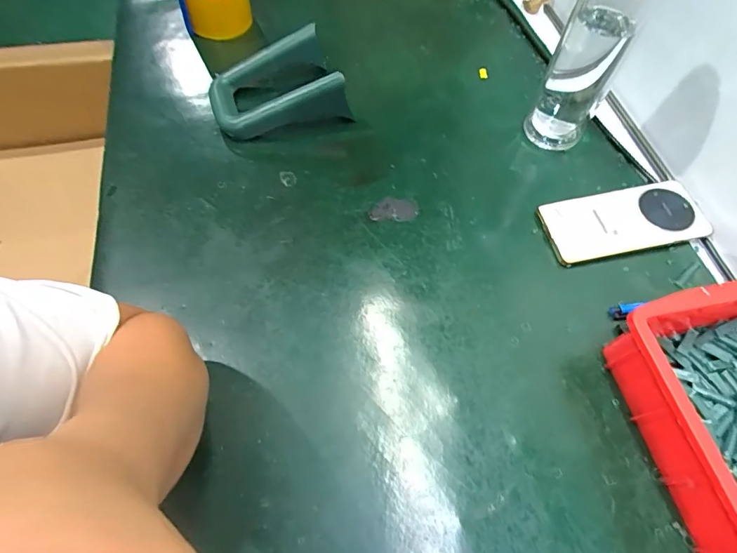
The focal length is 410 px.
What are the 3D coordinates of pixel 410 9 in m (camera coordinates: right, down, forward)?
(0.076, -0.486, 0.751)

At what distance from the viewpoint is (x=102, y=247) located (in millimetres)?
423

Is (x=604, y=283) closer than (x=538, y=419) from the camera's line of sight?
No

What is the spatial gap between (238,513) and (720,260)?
1.729 ft

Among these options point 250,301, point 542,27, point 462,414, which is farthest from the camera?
point 542,27

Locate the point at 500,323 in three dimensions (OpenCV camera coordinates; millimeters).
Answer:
(126, 45, 393)

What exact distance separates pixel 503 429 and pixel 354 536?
5.73 inches

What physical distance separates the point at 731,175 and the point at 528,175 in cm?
19.2

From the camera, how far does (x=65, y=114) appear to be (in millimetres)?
615

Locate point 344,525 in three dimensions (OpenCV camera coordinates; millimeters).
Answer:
(-18, 188, 312)

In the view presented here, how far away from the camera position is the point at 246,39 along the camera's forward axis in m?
0.589

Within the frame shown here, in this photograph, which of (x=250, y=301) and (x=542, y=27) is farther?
(x=542, y=27)

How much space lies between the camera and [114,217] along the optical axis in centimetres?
43.6

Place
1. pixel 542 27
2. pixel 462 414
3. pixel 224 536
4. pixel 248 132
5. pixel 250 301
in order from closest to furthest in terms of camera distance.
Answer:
1. pixel 224 536
2. pixel 462 414
3. pixel 250 301
4. pixel 248 132
5. pixel 542 27

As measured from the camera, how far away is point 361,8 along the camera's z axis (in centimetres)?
71.3

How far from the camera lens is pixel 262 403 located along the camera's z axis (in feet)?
1.143

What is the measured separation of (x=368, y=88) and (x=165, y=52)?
0.295m

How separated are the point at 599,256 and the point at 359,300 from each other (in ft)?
0.815

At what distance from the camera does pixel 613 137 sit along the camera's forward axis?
1.711 ft

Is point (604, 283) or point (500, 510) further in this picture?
point (604, 283)

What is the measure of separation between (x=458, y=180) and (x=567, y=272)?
159 mm

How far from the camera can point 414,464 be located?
0.334m

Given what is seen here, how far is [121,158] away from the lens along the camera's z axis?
47.9 cm
